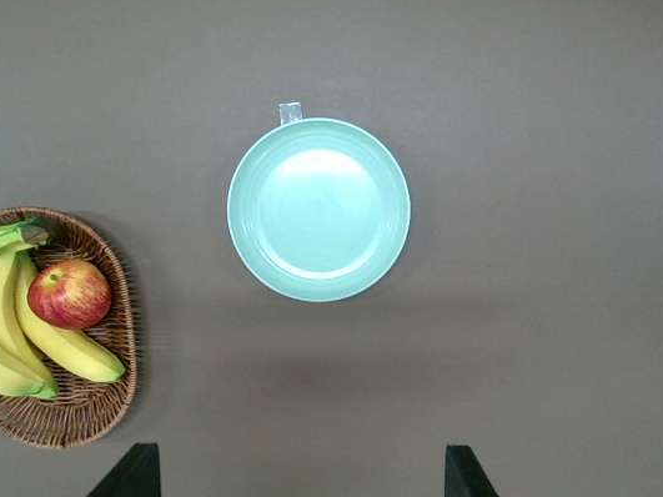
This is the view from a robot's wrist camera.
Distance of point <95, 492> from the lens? approximately 11.6 cm
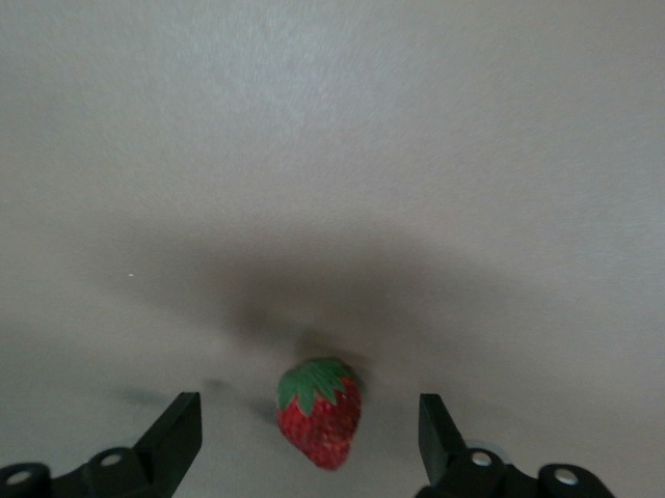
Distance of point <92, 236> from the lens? approximately 14.9 cm
